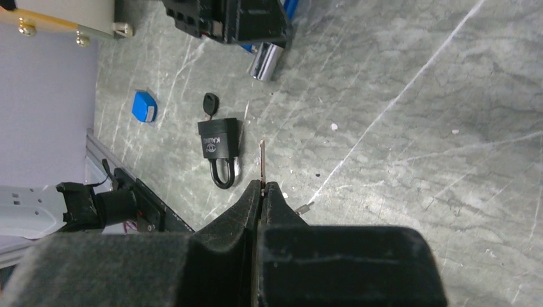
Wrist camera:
pixel (332, 18) depth: 0.26m.
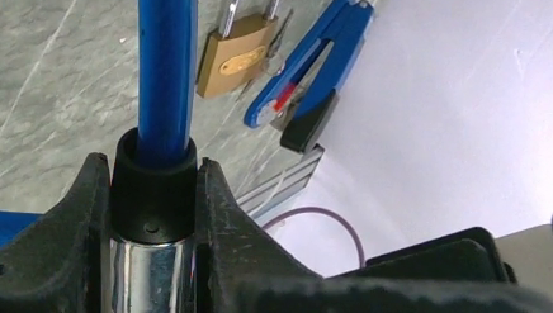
pixel (93, 79) depth: 0.30m.
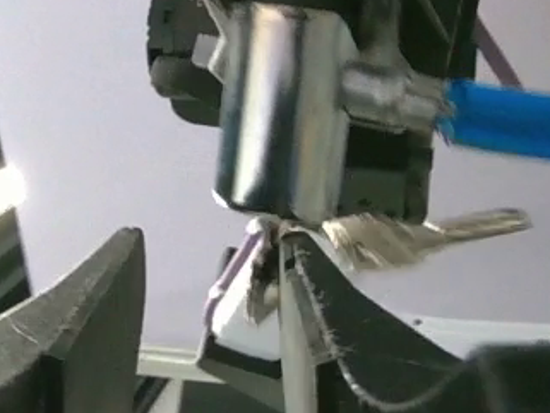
pixel (249, 197) depth: 0.14m.
